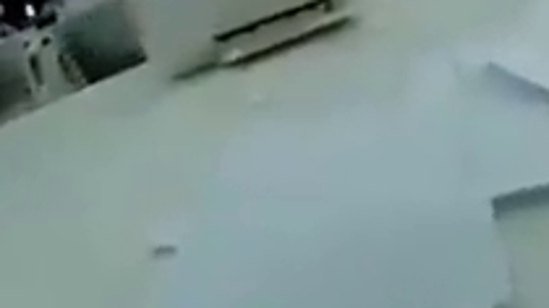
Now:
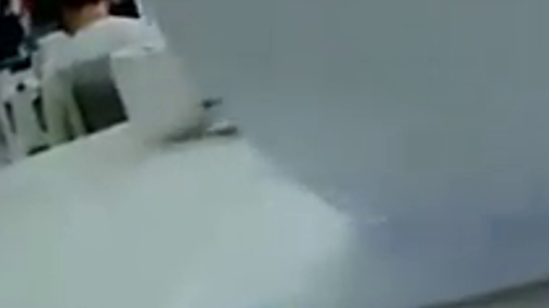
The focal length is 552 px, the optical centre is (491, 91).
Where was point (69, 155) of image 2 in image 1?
[87, 98]
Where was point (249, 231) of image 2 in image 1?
[252, 163]
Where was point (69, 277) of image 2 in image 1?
[80, 217]
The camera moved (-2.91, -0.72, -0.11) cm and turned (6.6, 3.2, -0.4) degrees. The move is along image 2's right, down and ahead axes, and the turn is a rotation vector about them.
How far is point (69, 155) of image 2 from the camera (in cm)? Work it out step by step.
In image 1: (87, 98)
Lens distortion: too large to triangulate
Depth by eye ~ 73.8 cm
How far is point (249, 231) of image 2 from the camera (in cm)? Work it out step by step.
In image 1: (252, 163)
Lens distortion: too large to triangulate
Depth by eye ~ 43.2 cm
